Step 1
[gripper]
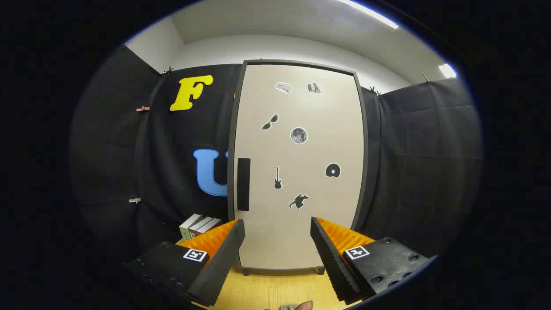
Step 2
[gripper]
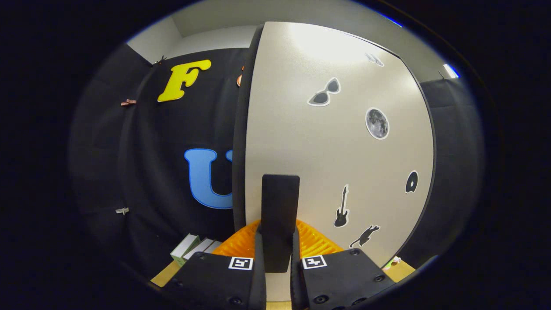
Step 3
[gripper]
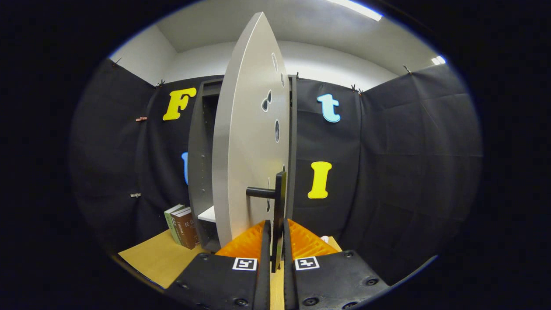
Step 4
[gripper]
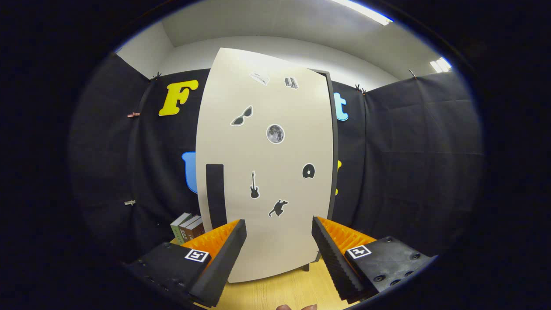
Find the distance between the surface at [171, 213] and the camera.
618 mm

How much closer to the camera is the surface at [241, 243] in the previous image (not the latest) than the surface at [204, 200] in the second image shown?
478 mm

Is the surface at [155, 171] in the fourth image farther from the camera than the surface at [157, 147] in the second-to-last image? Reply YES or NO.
NO

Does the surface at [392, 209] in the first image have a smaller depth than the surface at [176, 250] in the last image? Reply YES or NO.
NO

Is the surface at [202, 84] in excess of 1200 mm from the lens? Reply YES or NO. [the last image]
NO

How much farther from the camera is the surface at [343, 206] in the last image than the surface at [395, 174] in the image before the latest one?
262 mm

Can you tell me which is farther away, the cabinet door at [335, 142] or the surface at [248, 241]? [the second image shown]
the cabinet door at [335, 142]

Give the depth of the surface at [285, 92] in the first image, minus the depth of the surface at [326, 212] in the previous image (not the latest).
-573 mm

